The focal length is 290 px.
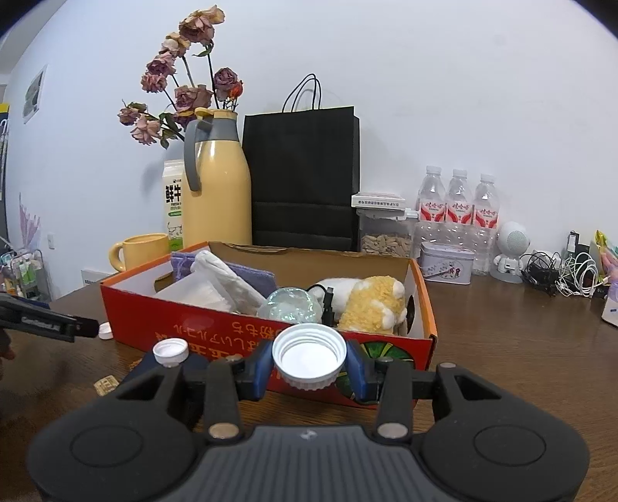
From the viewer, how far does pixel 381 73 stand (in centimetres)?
52.4

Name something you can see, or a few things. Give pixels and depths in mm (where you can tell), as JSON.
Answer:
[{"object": "yellow plush toy", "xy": [373, 305], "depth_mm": 263}, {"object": "larger white ribbed cap", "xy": [309, 356], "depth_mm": 127}, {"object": "plastic water bottles", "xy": [457, 201]}]

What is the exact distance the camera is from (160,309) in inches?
8.88

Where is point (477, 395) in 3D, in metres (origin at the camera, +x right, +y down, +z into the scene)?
(0.051, 0.036, 0.072)

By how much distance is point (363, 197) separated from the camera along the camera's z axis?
481 millimetres

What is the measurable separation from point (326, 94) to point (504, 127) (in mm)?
427

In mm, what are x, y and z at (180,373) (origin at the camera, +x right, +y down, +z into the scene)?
(-41, 30, 81)

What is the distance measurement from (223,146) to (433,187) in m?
0.433

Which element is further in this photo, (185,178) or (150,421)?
(185,178)

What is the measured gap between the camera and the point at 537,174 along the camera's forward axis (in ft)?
1.589

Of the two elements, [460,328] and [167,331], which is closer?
[167,331]

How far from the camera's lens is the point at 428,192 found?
0.563 meters

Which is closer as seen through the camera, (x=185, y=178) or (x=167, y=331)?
(x=167, y=331)

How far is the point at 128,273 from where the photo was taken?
290mm

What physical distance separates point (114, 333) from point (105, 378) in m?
0.089

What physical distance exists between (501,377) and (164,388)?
0.944 feet

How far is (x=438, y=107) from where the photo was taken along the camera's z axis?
20.23 inches

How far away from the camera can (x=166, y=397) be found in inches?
2.58
